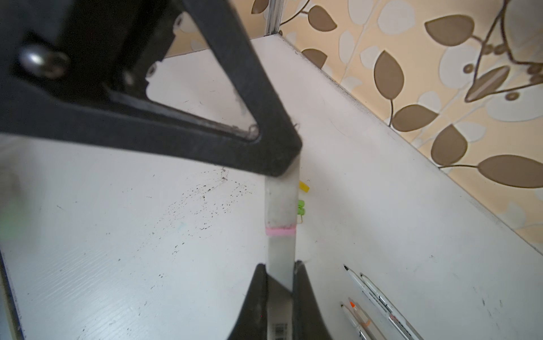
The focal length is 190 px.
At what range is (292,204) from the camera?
0.076 metres

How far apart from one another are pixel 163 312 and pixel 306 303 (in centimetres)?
25.6

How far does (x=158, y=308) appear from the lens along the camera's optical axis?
0.761ft

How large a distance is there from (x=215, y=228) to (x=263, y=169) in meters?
0.263

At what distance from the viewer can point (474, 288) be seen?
0.336 metres

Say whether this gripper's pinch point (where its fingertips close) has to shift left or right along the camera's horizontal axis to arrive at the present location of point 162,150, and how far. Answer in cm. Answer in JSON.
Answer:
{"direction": "left", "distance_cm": 3.2}

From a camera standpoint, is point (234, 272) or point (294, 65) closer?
point (234, 272)

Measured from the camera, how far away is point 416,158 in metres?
0.483

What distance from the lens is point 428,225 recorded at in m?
0.385

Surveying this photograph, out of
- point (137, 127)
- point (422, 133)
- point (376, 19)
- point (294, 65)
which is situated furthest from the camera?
point (294, 65)

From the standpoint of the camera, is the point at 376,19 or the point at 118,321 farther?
the point at 376,19

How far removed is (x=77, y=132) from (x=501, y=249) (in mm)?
645

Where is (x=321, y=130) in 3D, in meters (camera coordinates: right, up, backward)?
(0.105, 0.077, -0.460)

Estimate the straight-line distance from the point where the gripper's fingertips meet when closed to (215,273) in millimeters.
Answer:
210

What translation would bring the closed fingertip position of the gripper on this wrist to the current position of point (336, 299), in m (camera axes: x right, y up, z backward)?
(0.086, -0.135, -0.185)

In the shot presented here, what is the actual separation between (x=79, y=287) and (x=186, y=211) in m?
0.136

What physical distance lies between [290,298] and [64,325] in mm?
293

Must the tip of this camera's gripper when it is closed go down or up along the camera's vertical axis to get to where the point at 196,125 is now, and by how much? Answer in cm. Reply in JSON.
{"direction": "up", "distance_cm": 6.2}

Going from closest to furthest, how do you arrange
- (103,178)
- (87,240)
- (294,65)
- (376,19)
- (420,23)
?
(87,240), (103,178), (420,23), (376,19), (294,65)

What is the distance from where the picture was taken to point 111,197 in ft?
0.929

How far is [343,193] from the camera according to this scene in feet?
1.247

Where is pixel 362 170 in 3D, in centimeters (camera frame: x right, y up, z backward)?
(18.7, -1.1, -42.3)

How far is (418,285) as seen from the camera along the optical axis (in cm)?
31.7

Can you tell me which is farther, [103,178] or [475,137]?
[475,137]

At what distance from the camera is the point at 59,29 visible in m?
0.039

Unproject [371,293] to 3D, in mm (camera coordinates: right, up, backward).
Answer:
(141, -183, -288)

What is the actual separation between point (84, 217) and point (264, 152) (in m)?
0.341
